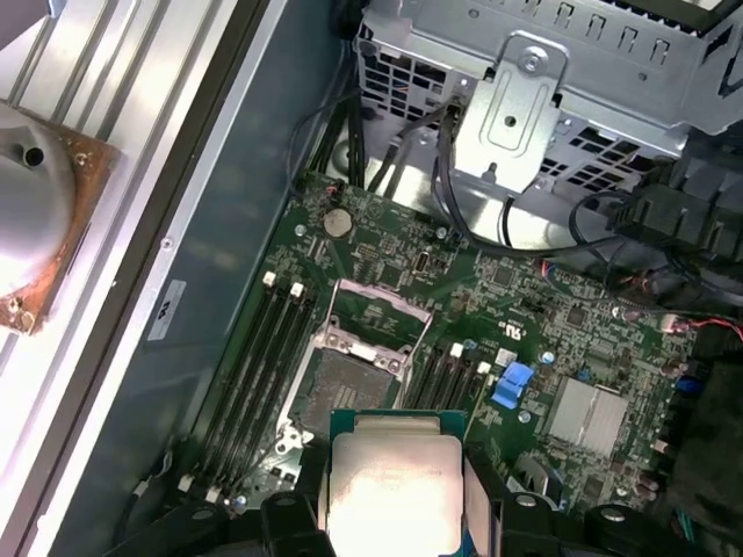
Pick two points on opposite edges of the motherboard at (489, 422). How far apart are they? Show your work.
True size ≈ 30.1 cm
Edge pixels: (236, 324), (642, 482)
Apparent size = √((642 − 236)² + (482 − 324)²) = 436 px
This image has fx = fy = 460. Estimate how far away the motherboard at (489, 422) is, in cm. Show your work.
Depth = focal length × true size / apparent size = 460 × 30.1 / 436 = 31.8 cm
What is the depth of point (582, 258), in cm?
33.7
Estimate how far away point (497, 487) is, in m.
0.119
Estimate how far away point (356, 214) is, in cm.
33.0
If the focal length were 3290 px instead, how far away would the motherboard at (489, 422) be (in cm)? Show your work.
Depth = focal length × true size / apparent size = 3290 × 30.1 / 436 = 227.1 cm
